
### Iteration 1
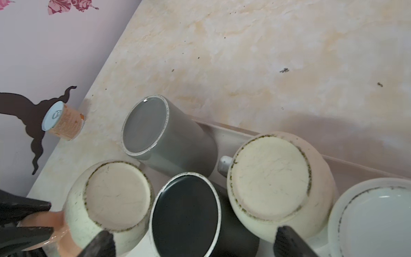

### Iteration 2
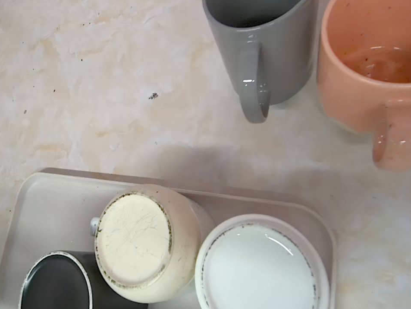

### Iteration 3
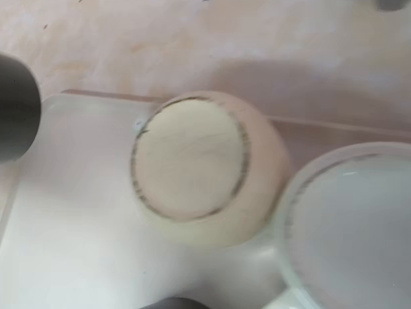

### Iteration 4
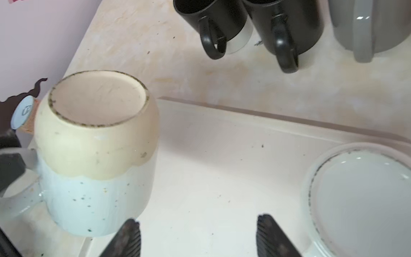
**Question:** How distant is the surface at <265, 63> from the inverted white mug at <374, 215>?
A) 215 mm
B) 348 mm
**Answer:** A

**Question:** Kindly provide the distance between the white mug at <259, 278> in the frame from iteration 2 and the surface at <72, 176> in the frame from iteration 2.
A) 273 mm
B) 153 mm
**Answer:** A

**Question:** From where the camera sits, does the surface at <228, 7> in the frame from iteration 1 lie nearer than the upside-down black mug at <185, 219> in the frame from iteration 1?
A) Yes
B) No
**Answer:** B

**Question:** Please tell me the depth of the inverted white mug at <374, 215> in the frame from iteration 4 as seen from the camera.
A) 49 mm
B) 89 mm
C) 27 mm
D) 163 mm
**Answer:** D

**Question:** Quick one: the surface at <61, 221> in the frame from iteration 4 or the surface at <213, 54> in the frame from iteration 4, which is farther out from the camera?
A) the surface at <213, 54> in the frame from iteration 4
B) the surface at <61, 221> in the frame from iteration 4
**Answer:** A

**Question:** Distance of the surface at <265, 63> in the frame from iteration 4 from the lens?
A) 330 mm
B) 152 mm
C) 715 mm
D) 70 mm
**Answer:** A

